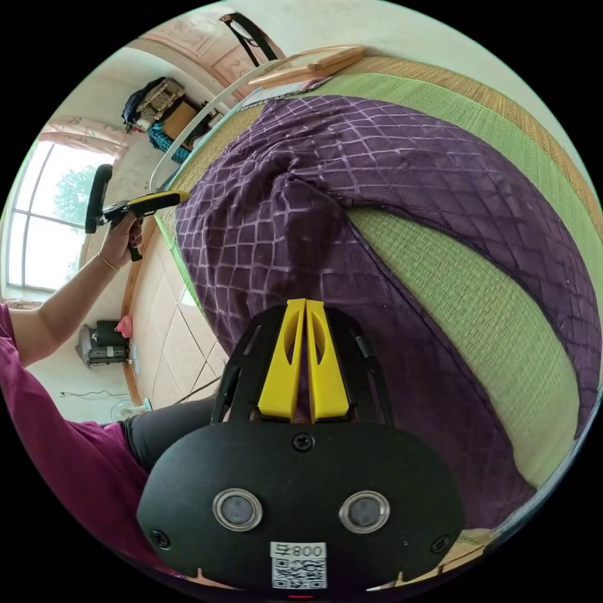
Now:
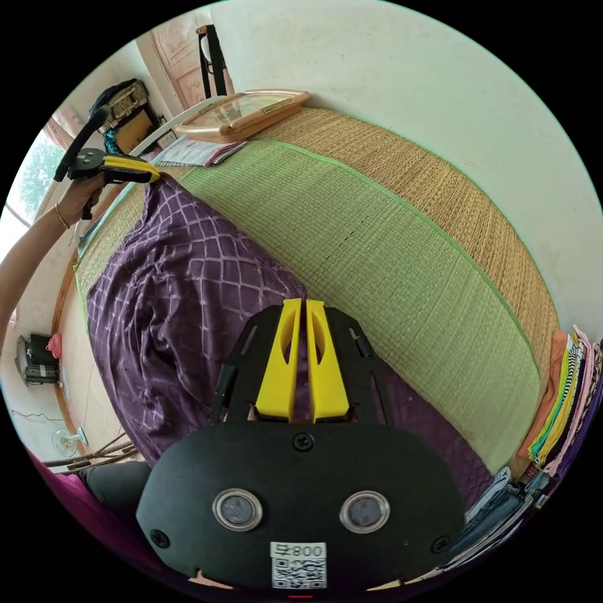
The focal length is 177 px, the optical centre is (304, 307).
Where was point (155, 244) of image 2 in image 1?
[278, 127]
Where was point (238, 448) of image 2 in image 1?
on the gripper
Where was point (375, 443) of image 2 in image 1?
on the gripper
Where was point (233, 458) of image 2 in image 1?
on the gripper
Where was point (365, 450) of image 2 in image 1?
on the gripper
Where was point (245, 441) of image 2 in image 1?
on the gripper
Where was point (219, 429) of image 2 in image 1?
on the gripper
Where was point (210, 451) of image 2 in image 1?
on the gripper
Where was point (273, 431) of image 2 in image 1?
on the gripper
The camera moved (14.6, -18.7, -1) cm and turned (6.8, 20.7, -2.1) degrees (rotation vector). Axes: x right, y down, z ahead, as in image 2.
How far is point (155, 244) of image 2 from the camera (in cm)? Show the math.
In image 1: (278, 127)
Lens distortion: too large to triangulate
Estimated depth ≈ 23.4 cm
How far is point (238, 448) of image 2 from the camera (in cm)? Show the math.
In image 1: it moves with the camera, so can't triangulate
Estimated depth ≈ 4.2 cm
